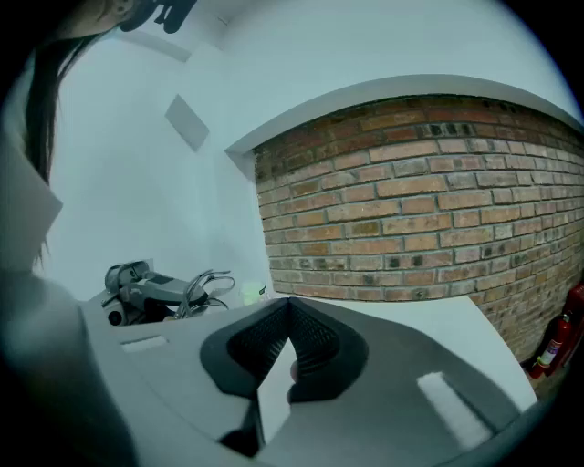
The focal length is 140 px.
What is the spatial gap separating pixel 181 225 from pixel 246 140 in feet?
1.34

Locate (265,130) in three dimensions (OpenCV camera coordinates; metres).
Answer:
(-0.101, -0.366, 0.429)

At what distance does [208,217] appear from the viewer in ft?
1.60

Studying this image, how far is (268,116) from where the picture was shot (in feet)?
1.21

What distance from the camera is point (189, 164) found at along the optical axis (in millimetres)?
451

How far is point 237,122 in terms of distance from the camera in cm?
42.1

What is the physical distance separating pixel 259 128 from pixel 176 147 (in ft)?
1.17

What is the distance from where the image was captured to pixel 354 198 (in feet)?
1.42

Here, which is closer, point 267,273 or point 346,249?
point 346,249

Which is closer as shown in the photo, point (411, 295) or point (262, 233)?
point (411, 295)

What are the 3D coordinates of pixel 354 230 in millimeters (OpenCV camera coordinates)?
(208, -4, 442)

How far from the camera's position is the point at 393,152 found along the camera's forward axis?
356 mm

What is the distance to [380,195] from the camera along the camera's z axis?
392mm

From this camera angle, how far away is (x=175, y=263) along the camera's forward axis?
39.4 cm

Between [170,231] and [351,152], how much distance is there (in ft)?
2.28

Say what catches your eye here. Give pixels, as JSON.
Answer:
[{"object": "glasses", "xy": [207, 287]}]

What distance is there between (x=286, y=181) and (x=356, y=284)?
48.1 centimetres
